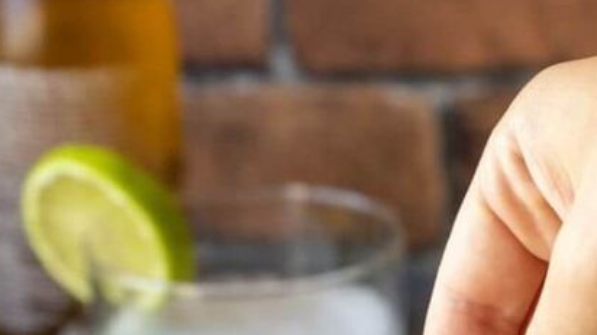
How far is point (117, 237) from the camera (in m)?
0.809
